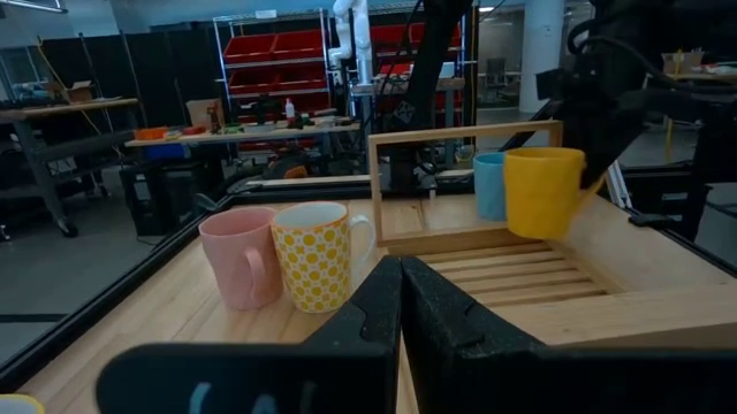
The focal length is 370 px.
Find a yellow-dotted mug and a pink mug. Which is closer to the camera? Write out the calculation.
Yellow-dotted mug: pixel (303, 258), depth ≈ 37.8 cm
Pink mug: pixel (249, 293), depth ≈ 41.7 cm
Depths: 37.8 < 41.7
Closer: yellow-dotted mug
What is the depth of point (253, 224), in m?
0.466
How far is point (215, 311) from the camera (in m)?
0.433
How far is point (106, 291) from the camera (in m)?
0.463
